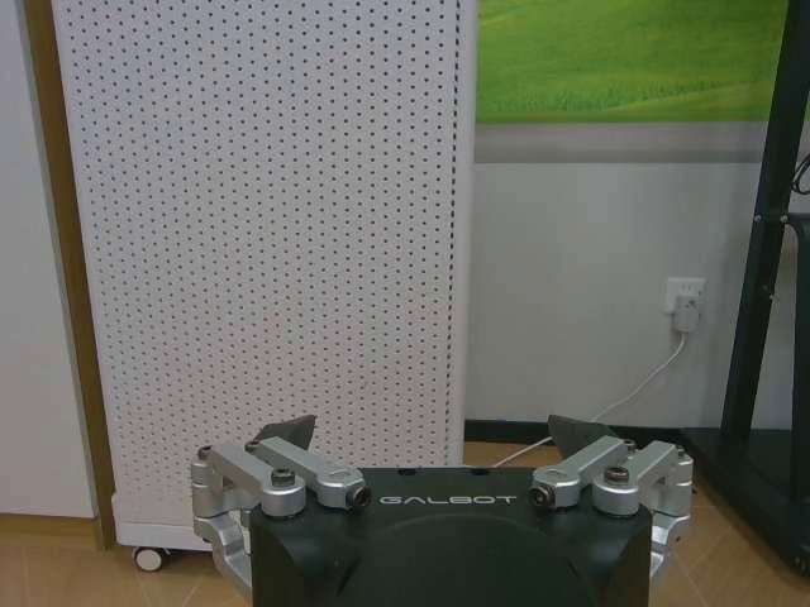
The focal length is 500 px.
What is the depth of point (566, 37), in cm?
105.5
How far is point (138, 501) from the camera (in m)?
0.79
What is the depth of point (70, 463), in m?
0.81
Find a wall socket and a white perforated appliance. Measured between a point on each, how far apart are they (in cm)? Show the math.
Wall socket: at (684, 304), depth ≈ 112.5 cm
White perforated appliance: at (265, 240), depth ≈ 67.8 cm
Difference across the image ≈ 82.6 cm
Depth difference = 112.5 - 67.8 = 44.7 cm
Distance = √(difference across the image² + depth difference²) = √(82.6² + 44.7²) = 93.9 cm
